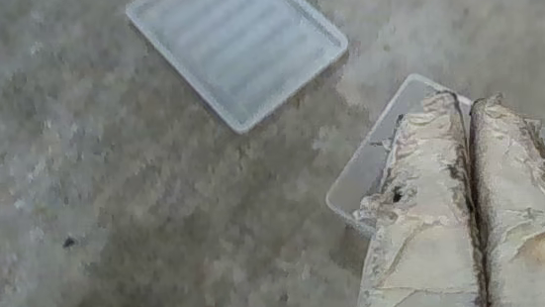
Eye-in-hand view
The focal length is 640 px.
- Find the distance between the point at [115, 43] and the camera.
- Approximately 90.9 cm
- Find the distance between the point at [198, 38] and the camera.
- Approximately 87.5 cm
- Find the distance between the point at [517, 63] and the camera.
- Approximately 74.4 cm
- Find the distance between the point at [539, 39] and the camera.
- Approximately 75.0 cm
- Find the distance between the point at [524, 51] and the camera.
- Approximately 74.9 cm
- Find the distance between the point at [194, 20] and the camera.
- Approximately 89.0 cm
